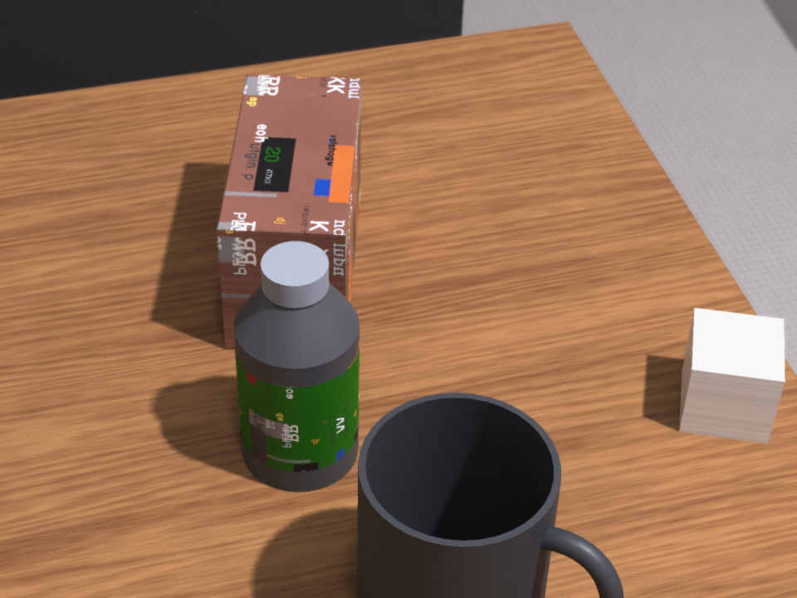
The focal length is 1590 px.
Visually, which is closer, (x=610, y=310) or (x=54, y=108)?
(x=610, y=310)

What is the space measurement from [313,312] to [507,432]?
10.2 cm

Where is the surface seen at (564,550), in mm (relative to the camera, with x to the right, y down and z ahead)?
(66, 100, 635)

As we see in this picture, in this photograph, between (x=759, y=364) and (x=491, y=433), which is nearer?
(x=491, y=433)

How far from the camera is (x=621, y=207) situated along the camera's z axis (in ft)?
3.045

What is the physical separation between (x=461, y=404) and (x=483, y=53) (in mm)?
420

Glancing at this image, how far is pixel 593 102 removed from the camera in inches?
39.53

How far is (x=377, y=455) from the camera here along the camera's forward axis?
0.669m

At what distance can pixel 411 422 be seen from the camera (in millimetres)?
676

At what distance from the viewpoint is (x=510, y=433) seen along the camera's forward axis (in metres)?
0.677

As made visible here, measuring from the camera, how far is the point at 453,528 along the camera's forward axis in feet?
2.402

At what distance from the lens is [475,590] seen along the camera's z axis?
25.00 inches

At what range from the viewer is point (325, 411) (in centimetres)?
73.1

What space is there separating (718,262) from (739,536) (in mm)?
197

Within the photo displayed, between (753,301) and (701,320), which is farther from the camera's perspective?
(753,301)

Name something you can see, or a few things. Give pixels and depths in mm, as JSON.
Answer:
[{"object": "bottle", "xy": [297, 373], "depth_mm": 709}]

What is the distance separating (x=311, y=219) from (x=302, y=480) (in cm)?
12.8

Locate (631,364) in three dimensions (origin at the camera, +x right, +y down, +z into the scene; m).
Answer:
(0.122, 0.034, 0.833)
